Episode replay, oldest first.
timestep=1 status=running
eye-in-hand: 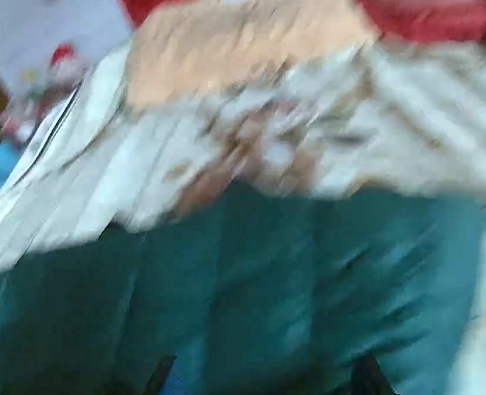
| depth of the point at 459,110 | 35 centimetres |
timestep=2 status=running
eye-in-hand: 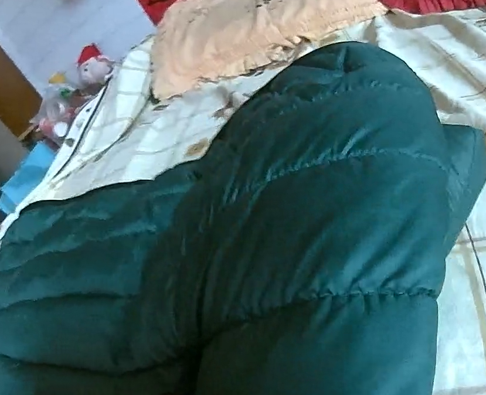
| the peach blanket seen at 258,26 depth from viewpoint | 85 centimetres |
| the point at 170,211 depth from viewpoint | 19 centimetres |
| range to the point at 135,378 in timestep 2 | 13 centimetres |
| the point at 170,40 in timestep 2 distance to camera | 98 centimetres |
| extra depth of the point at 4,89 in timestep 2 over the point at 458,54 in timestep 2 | 105 centimetres |
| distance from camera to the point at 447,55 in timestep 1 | 48 centimetres |
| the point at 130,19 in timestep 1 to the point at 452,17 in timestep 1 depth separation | 47 centimetres |
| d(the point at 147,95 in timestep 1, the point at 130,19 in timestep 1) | 43 centimetres |
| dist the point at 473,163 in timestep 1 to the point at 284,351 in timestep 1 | 23 centimetres |
